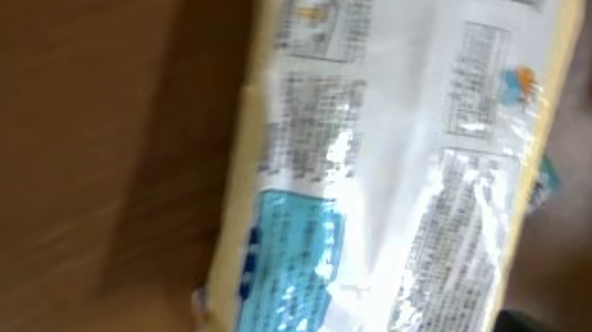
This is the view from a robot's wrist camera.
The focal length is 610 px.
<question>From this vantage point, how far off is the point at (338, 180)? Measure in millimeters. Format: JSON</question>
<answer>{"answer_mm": 231}</answer>
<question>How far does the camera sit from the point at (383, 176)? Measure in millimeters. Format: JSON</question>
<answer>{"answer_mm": 235}</answer>
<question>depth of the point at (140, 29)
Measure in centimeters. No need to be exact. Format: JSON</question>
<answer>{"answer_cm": 24}</answer>
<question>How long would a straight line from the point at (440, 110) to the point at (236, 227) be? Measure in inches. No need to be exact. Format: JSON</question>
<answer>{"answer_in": 3}</answer>
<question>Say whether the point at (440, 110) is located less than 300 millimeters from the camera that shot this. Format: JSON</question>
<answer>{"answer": true}</answer>
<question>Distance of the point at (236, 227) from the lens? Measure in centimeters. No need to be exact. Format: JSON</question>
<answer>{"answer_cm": 23}</answer>
